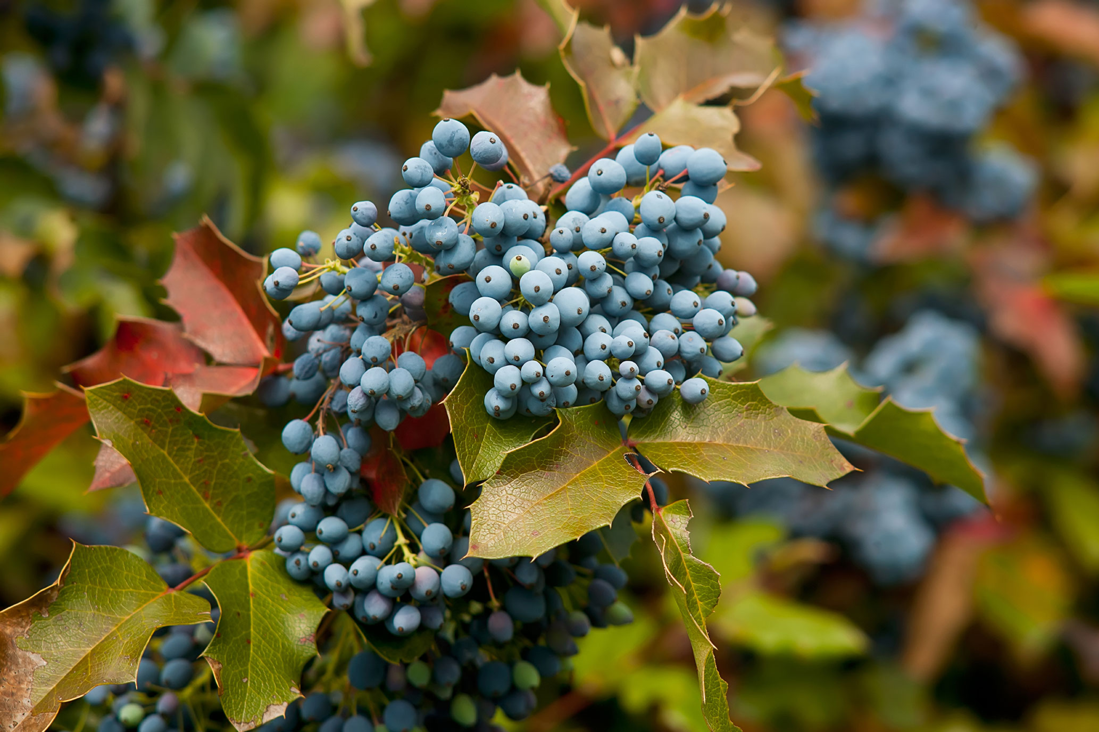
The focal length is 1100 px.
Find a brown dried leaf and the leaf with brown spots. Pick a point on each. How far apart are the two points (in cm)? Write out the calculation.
Brown dried leaf: at (514, 122), depth: about 33.3 cm
Leaf with brown spots: at (186, 464), depth: about 30.7 cm
Difference across the image: about 13.6 cm
Depth difference = 33.3 - 30.7 = 2.6 cm
Distance = sqrt(difference across the image^2 + depth difference^2) = sqrt(13.6^2 + 2.6^2) = 13.8 cm
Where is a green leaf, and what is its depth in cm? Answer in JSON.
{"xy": [692, 607], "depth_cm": 27.9}
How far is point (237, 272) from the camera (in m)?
0.347
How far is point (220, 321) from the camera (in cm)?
34.6
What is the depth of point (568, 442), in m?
0.289
